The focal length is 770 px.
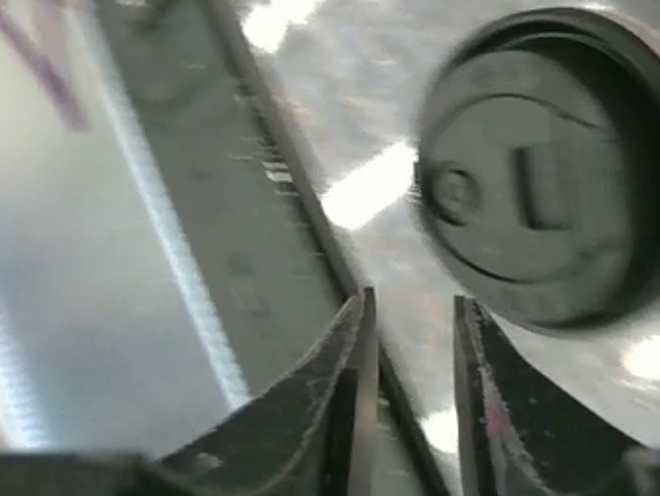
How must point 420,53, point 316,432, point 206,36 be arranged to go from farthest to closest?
point 206,36 → point 420,53 → point 316,432

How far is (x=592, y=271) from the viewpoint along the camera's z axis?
0.18 m

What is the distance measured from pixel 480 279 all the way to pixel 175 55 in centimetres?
32.6

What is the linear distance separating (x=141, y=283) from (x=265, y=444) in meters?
0.49

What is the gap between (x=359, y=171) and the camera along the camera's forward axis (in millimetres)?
387

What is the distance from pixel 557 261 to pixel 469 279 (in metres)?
0.03

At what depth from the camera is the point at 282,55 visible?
410 mm

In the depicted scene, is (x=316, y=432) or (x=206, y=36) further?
(x=206, y=36)

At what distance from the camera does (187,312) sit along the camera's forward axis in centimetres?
52.8

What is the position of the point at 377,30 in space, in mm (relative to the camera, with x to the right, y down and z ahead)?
(23, -103, 359)

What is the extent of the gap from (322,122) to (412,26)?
79mm

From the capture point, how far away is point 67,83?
0.58 meters

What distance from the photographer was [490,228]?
0.20 metres

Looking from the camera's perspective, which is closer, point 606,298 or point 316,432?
point 316,432

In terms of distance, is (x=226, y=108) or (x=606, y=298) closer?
(x=606, y=298)

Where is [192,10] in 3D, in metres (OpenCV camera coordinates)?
(-0.079, -0.139, 0.454)

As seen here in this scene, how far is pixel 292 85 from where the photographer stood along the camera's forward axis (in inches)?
16.14

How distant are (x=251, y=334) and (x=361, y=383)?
1.162 feet

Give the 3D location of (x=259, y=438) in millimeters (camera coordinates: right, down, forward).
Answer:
(-7, 21, 86)

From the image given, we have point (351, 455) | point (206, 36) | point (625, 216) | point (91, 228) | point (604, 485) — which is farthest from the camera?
point (91, 228)

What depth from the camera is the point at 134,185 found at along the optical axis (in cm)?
54.3

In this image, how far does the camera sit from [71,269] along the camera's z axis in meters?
0.64

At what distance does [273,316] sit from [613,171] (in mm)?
312
